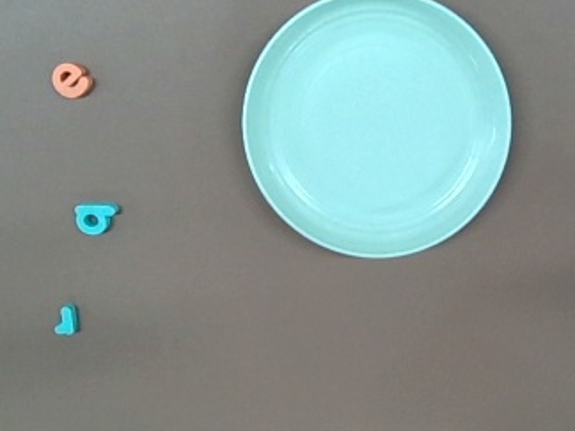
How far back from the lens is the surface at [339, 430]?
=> The surface at [339, 430] sits about 60.6 cm away.
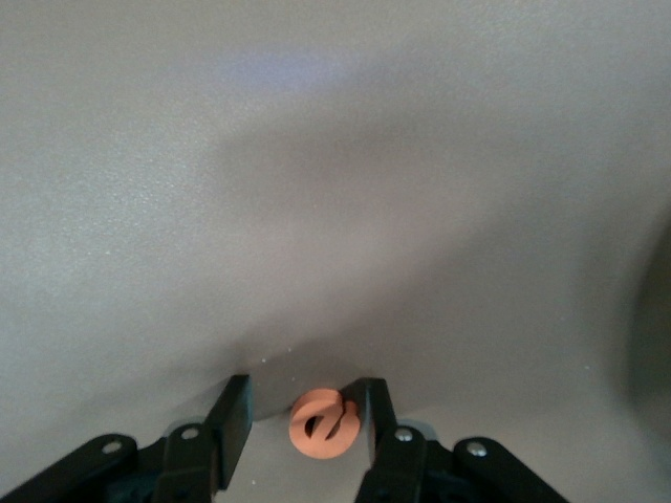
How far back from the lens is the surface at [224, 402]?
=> The surface at [224, 402] sits about 13.6 cm away.
